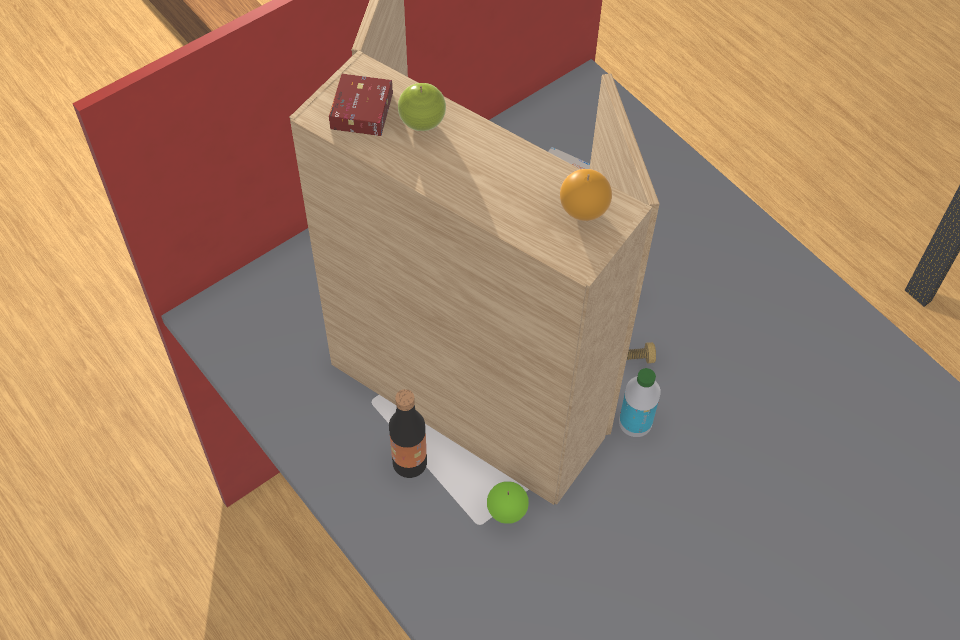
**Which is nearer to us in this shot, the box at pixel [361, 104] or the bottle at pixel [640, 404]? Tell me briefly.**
The box is the nearer one.

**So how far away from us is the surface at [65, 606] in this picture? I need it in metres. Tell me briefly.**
Around 2.95 m.

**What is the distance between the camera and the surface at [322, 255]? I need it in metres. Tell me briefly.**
2.01 m from the camera.

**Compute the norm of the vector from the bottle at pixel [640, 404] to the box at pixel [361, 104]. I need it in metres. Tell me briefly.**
Around 0.74 m, point to point.

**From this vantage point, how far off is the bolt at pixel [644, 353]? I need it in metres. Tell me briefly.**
The camera is 2.31 m from the bolt at pixel [644, 353].

